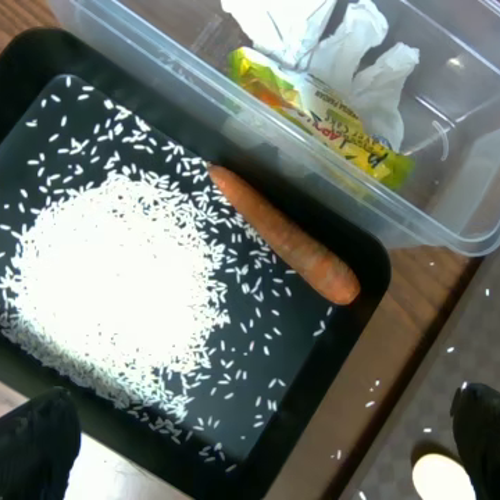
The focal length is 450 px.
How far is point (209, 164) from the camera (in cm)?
30.8
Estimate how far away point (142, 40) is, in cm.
22.3
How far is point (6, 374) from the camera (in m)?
0.270
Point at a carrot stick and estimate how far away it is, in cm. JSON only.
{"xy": [307, 256], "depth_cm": 29.1}
